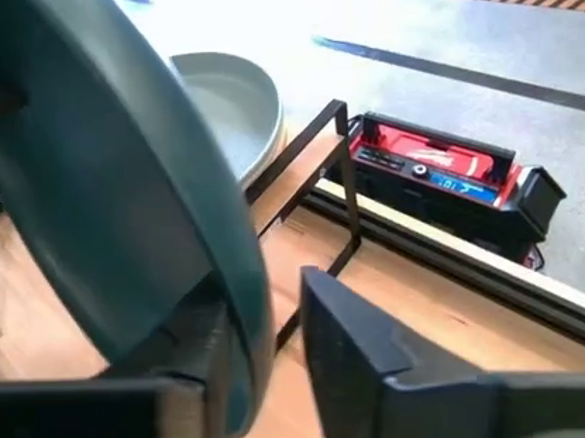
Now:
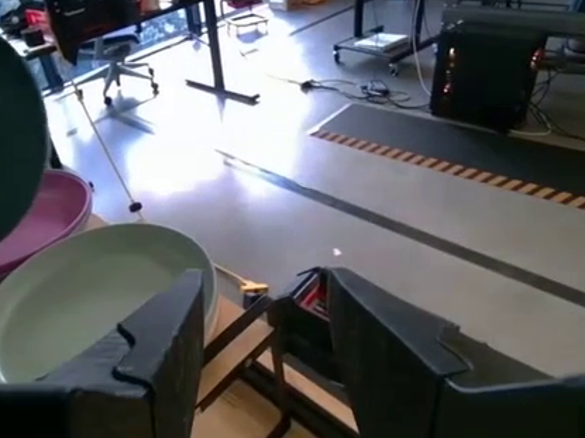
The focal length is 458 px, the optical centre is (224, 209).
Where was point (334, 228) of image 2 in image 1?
[369, 80]
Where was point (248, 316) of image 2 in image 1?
[316, 123]
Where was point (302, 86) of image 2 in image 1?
out of view
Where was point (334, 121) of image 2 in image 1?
out of view
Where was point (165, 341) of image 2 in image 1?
on the gripper
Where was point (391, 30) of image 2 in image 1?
out of view
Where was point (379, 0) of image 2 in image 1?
out of view
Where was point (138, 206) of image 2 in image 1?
hidden
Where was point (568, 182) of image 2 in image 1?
out of view
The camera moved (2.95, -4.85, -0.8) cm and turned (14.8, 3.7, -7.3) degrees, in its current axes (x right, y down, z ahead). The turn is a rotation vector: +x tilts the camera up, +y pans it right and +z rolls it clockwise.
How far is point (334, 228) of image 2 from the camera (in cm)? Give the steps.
Match in image 1: (369, 80)
Lens distortion: small
Corrected for the turn = (369, 80) rotated by (-14.8, -3.7, 7.3) degrees = (340, 219)
Disparity in y = 219 - 228 = -9 px, too small to triangulate
Depth by eye ~ 205.0 cm
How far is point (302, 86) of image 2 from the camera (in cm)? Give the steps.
Match in image 1: out of view, so can't triangulate
Depth by eye ~ 342.8 cm
